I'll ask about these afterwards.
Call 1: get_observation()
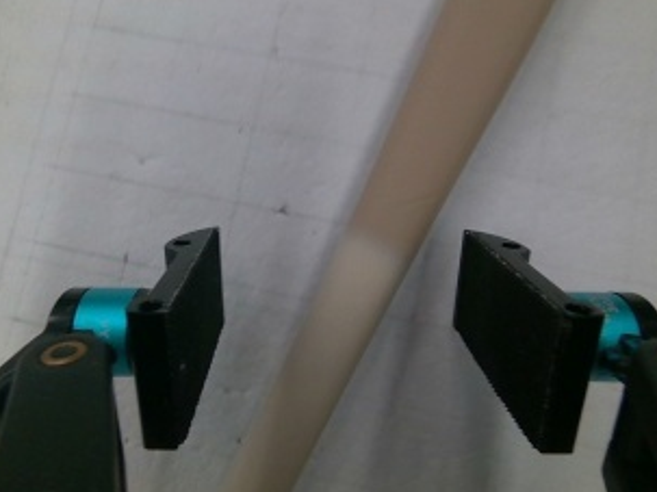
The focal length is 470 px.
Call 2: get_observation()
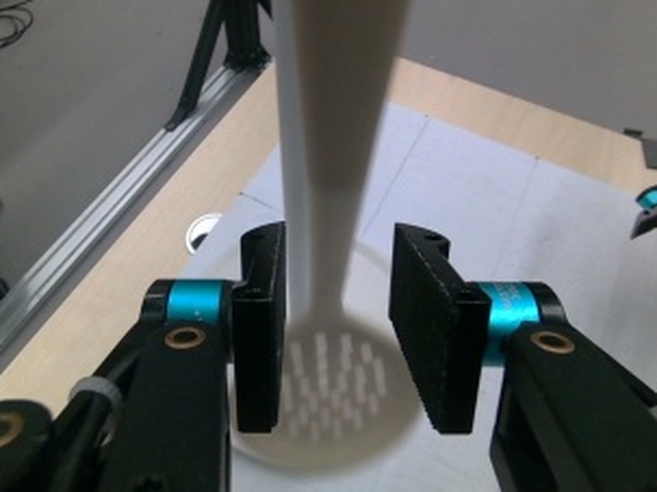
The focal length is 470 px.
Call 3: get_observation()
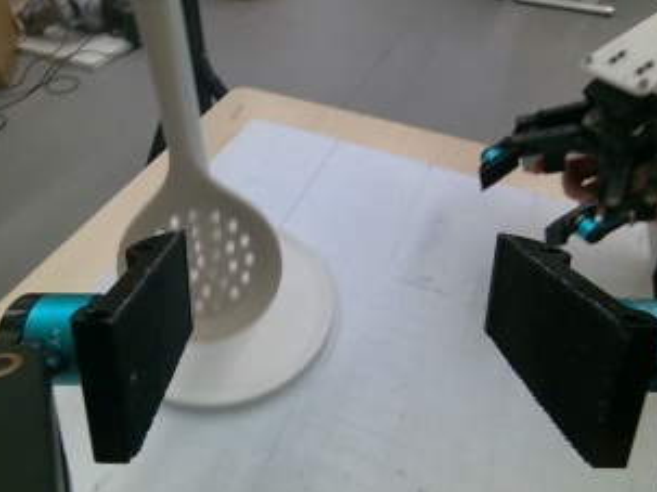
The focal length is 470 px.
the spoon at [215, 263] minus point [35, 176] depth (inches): -46.3
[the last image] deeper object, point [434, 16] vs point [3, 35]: point [434, 16]
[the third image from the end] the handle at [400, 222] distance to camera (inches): 4.1
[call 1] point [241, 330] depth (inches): 4.4
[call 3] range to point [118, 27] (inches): 80.3
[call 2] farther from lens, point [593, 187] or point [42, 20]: point [42, 20]
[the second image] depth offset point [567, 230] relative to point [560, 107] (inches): -39.0
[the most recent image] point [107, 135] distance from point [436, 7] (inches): 73.9
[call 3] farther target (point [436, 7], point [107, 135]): point [436, 7]
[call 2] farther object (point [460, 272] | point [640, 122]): point [640, 122]
